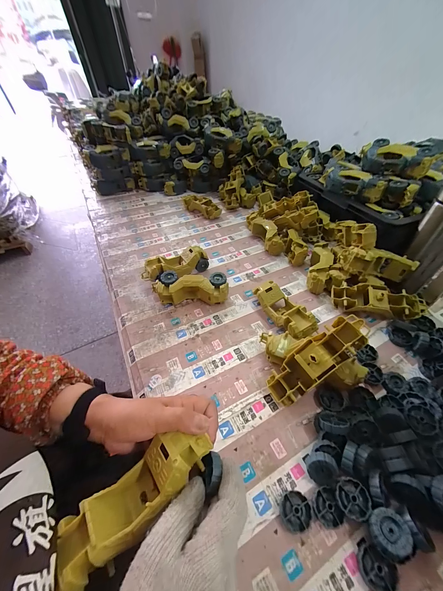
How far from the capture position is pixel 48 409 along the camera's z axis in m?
0.273

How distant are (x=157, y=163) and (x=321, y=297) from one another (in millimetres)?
892

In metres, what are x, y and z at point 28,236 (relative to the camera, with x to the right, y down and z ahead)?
(-1.628, -0.496, 1.888)

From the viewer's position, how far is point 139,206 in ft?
3.032

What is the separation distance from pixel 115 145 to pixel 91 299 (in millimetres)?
980

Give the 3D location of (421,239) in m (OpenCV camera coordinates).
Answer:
(0.493, -0.137, 0.550)

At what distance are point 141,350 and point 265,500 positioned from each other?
310 mm

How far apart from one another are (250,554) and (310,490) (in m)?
0.102

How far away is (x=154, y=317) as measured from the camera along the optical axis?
0.501 m

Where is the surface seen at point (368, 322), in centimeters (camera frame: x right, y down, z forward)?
(31.6, 5.9, 48.0)

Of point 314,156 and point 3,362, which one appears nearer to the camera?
point 3,362

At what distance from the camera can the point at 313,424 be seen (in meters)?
0.350

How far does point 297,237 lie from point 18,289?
1937 mm

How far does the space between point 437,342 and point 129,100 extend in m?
1.391

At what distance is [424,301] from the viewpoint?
0.457m

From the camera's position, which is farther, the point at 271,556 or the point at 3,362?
the point at 3,362

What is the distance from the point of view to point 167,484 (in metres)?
0.224

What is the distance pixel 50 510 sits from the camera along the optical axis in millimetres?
211

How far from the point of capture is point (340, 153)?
2.702 ft

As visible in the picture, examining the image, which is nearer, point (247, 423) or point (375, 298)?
point (247, 423)

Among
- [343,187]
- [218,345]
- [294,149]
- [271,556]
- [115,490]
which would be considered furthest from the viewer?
[294,149]

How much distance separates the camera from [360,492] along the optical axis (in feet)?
0.931

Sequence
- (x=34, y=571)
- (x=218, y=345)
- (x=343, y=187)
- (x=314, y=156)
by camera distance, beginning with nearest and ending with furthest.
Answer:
(x=34, y=571) → (x=218, y=345) → (x=343, y=187) → (x=314, y=156)
